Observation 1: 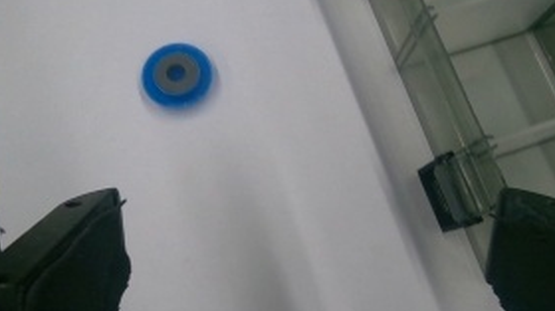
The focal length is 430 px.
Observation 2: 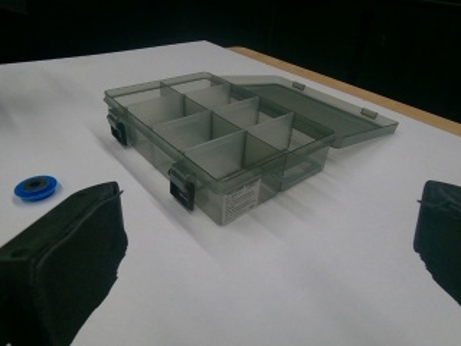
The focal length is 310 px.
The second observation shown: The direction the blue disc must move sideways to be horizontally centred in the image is right.
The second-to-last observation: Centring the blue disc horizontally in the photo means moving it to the right.
